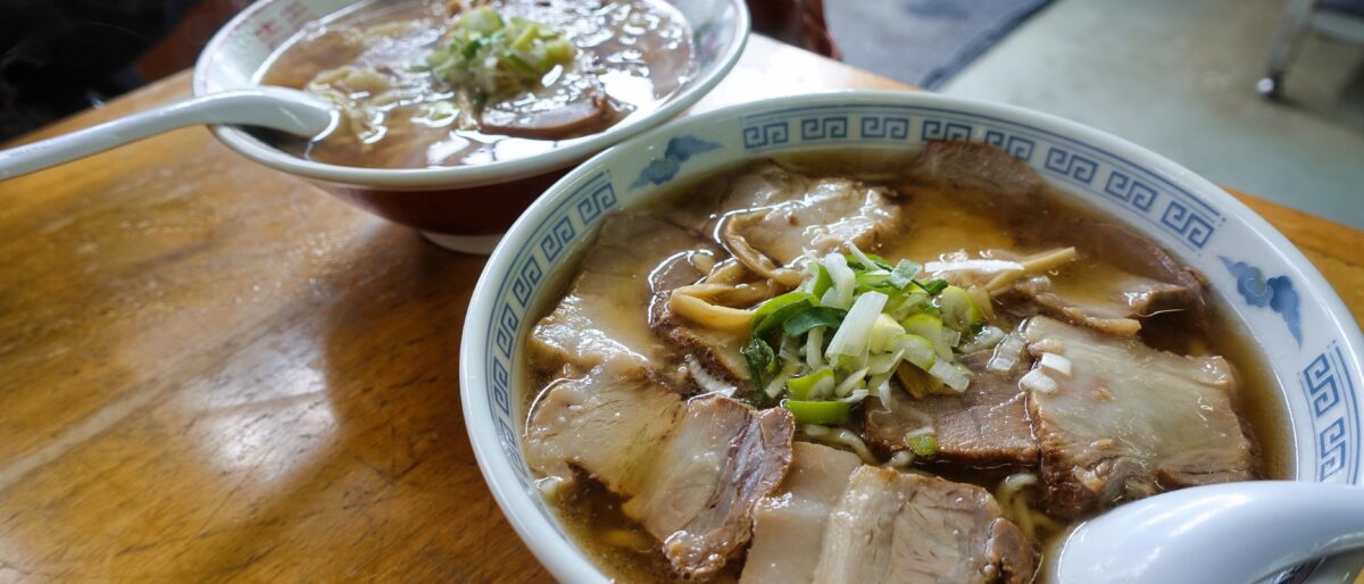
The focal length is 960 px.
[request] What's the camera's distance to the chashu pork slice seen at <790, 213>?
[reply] 24.2 cm.
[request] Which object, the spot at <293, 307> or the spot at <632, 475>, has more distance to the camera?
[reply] The spot at <293, 307>.
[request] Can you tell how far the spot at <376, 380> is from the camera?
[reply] 24.0 cm.
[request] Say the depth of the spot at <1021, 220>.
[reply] 24.3 cm.
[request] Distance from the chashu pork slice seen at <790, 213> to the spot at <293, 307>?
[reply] 13.7 cm.
